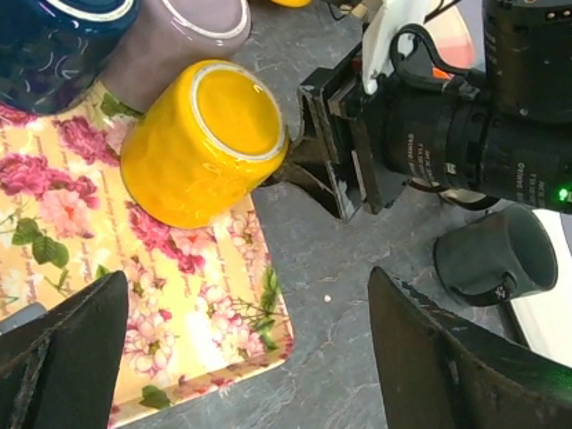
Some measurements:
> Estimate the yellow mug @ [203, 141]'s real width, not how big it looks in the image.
Around 7.9 centimeters, I'd say.
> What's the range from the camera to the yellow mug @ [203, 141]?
Maybe 30.5 centimeters.
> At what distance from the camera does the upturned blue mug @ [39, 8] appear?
The depth is 27.4 centimeters.
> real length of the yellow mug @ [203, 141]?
It's about 11.2 centimeters long.
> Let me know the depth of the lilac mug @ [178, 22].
The camera is 32.8 centimeters from the lilac mug @ [178, 22].
